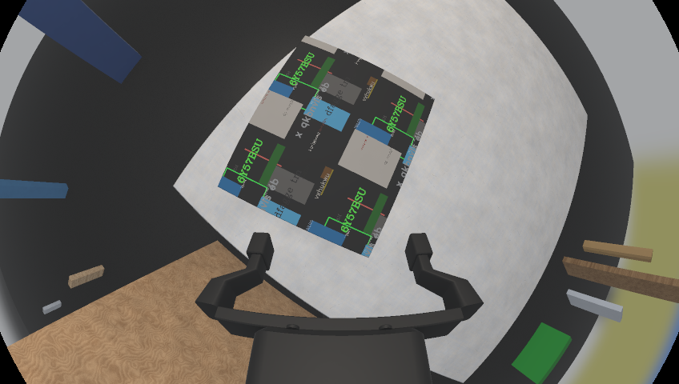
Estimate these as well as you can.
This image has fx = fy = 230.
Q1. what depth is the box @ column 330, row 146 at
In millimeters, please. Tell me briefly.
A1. Close to 273 mm.

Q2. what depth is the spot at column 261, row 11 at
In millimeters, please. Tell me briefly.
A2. Close to 953 mm.

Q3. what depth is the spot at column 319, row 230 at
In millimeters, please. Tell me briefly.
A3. Close to 270 mm.

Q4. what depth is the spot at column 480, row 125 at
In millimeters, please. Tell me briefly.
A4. Close to 384 mm.

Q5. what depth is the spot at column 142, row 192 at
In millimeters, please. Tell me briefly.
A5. Close to 865 mm.

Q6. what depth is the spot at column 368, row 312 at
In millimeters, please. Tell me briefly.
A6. Close to 349 mm.

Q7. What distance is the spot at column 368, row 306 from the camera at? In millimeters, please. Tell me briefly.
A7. 349 mm from the camera.

